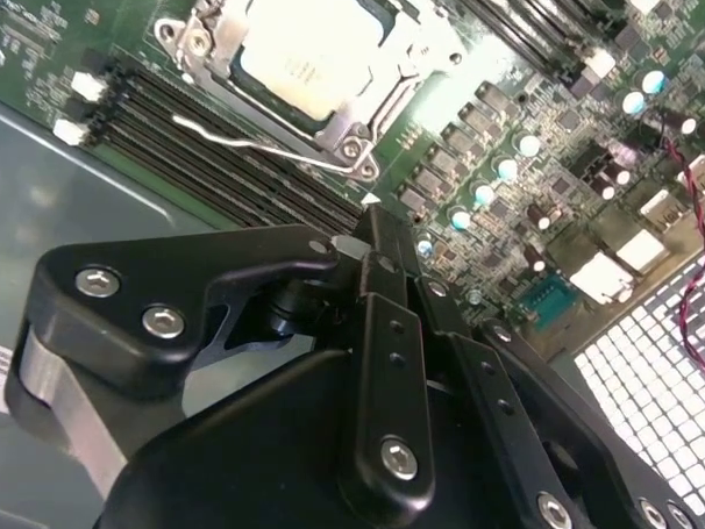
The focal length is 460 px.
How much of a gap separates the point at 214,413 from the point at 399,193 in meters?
0.151

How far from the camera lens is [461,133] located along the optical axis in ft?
0.612

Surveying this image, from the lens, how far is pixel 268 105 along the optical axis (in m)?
0.182

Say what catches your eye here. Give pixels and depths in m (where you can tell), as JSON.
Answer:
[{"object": "cpu", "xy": [304, 44], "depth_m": 0.168}, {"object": "thin wire lever", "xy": [260, 145]}]

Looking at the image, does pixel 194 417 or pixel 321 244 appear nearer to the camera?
pixel 194 417

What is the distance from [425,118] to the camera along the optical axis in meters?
0.189

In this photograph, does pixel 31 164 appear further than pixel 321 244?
Yes

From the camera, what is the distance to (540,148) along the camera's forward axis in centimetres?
19.5

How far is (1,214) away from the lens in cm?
20.1

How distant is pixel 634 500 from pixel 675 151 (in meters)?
0.146

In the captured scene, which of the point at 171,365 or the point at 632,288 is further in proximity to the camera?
the point at 632,288

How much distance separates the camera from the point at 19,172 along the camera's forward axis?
190 millimetres

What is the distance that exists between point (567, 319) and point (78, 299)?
20.9cm

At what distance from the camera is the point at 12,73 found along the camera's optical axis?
18.0cm

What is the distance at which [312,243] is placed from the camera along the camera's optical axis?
0.369 ft

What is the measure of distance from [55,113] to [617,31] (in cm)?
21.9

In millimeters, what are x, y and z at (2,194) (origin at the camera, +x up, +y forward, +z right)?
(30, 195, -151)

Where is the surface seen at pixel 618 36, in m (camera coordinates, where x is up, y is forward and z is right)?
(0.079, 0.157, 0.092)
